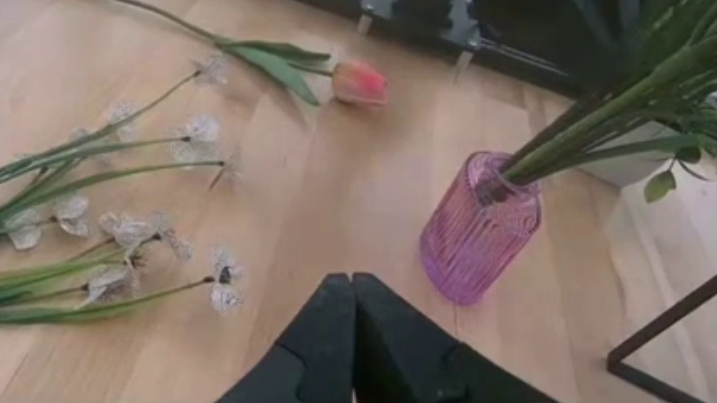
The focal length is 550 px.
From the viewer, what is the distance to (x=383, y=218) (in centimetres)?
37.2

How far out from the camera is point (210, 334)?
10.54 inches

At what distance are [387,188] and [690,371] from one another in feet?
0.73

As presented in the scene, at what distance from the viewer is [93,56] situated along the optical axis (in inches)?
15.48

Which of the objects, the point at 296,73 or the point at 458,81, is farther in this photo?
the point at 458,81

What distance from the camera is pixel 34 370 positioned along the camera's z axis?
0.23m

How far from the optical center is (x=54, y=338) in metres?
0.24

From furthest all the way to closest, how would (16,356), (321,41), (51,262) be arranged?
(321,41) > (51,262) > (16,356)

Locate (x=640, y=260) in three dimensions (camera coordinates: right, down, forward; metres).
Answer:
(0.209, 0.044, 0.431)

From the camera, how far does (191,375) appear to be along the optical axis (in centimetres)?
24.9

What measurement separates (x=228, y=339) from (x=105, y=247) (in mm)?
84

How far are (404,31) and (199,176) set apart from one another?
0.30 metres

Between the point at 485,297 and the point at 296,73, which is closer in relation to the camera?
the point at 485,297

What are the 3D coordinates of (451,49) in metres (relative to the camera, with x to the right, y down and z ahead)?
(0.091, -0.153, 0.567)

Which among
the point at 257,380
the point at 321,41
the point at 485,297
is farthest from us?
the point at 321,41

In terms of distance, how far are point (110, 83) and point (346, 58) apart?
0.708 ft

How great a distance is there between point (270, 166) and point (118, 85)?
0.13 metres

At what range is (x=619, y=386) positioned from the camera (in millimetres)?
335

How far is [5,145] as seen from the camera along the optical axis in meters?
0.31

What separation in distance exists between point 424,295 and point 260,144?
15.4 cm

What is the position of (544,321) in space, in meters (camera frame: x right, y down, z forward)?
(0.114, 0.075, 0.353)

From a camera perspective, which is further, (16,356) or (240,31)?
(240,31)

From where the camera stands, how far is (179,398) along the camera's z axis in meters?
0.24
